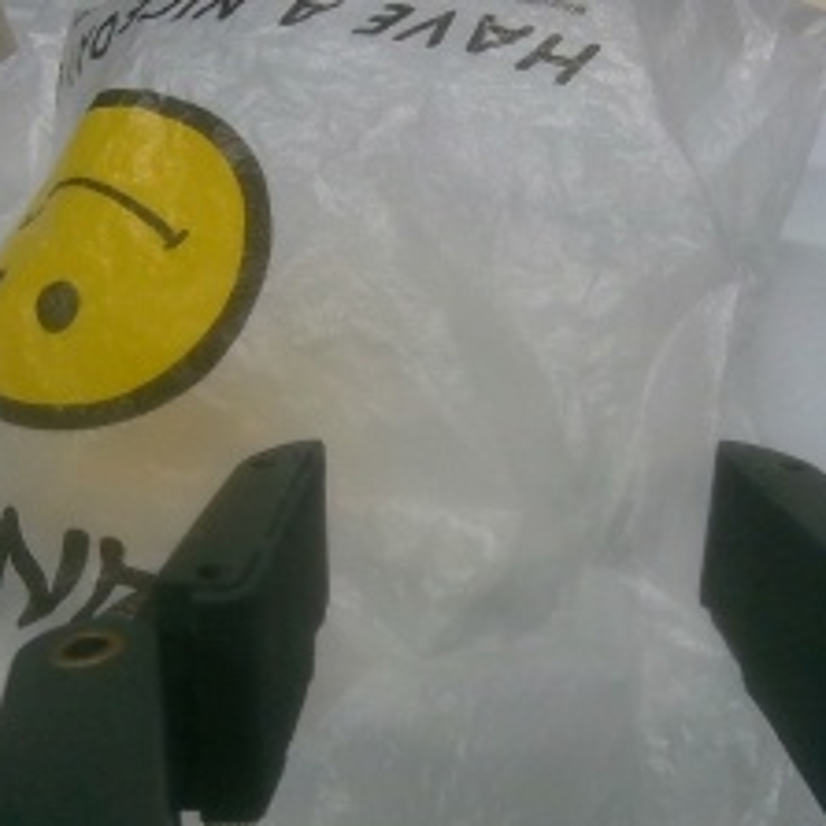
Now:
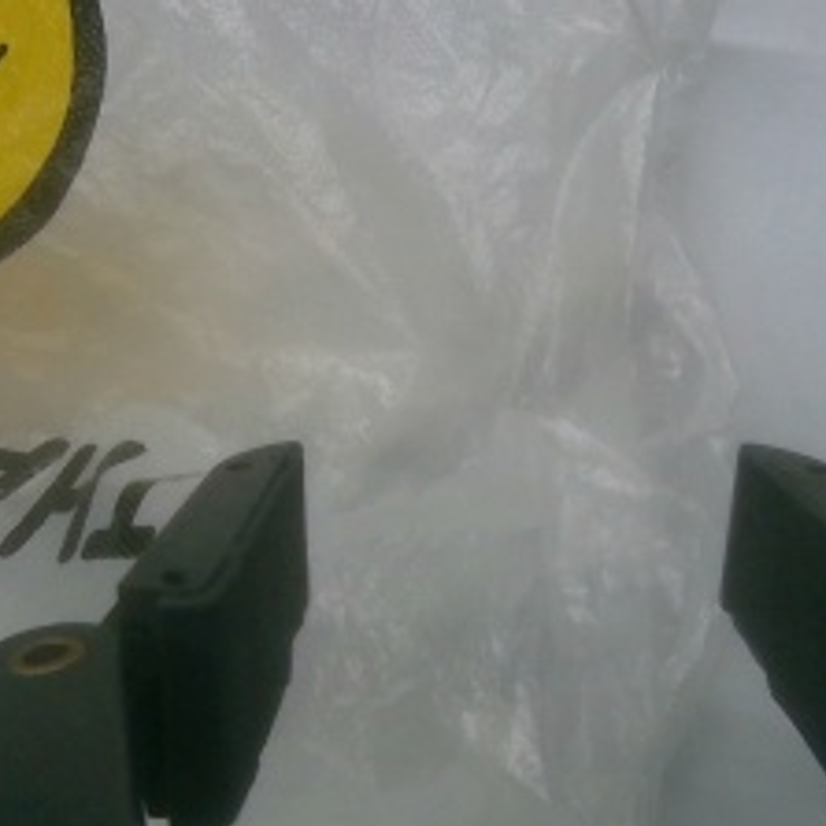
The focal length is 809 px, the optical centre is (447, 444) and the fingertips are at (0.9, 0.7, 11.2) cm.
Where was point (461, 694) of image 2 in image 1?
out of view
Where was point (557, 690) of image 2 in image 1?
out of view
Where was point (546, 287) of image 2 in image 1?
[632, 458]
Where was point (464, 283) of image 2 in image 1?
[561, 450]
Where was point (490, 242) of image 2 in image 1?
[585, 416]
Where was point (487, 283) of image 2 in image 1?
[580, 451]
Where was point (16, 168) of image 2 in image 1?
[184, 332]
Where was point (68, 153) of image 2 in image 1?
[230, 322]
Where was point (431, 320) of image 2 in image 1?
[531, 481]
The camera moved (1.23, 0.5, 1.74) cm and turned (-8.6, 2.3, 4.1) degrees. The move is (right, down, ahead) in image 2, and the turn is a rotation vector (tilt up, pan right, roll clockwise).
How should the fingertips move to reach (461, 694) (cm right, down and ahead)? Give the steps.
Same point in image 1: out of view, so can't triangulate
Depth by eye ~ 14.3 cm
Right of the camera = (x - centre x) * depth / focal length = (461 - 447) * 14.3 / 809 = 0.2 cm
Down from the camera = (y - centre y) * depth / focal length = (694 - 444) * 14.3 / 809 = 4.4 cm
From the fingertips = (right, down, depth) - fingertips = (0.2, 4.4, 14.3) - (0.9, 0.7, 11.2) = (-0.7, 3.7, 3.1) cm
Would the fingertips close on that exact spot? no
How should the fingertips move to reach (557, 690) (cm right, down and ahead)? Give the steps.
Same point in image 1: out of view, so can't triangulate
Depth by eye ~ 14.3 cm
Right of the camera = (x - centre x) * depth / focal length = (557 - 447) * 14.3 / 809 = 1.9 cm
Down from the camera = (y - centre y) * depth / focal length = (690 - 444) * 14.3 / 809 = 4.3 cm
From the fingertips = (right, down, depth) - fingertips = (1.9, 4.3, 14.3) - (0.9, 0.7, 11.2) = (1.0, 3.6, 3.1) cm
Would the fingertips close on that exact spot? no
